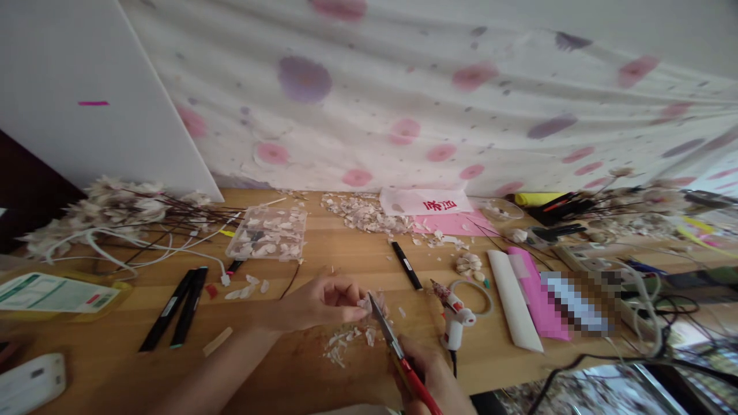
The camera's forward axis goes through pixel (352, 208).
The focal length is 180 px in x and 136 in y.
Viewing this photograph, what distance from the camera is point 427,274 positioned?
1.413ft

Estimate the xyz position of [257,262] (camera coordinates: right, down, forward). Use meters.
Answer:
(-0.200, 0.152, 0.385)

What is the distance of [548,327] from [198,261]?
2.642 feet

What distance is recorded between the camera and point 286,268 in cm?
38.7

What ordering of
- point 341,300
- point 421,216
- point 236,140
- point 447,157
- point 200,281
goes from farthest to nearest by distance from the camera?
point 421,216, point 447,157, point 236,140, point 200,281, point 341,300

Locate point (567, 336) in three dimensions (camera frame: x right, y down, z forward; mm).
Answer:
(493, 390, 417)

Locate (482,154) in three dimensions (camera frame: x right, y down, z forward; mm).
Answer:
(385, -210, 540)

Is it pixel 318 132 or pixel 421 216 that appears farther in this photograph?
pixel 421 216

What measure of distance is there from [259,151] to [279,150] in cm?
4.8

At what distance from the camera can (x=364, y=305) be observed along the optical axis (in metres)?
0.207

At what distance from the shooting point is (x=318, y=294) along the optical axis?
214 mm

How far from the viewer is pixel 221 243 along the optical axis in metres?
0.413

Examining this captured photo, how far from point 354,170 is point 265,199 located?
297 millimetres

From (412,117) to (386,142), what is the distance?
0.088m

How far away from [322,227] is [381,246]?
166 mm

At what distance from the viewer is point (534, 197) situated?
0.717m

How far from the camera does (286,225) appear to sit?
0.472 metres

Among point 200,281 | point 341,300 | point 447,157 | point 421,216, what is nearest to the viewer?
point 341,300

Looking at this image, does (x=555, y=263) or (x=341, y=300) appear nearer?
(x=341, y=300)

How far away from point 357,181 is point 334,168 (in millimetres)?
103

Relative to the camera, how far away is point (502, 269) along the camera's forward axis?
45.9 cm

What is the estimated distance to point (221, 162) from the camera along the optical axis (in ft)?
1.536

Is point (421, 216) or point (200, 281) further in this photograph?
point (421, 216)
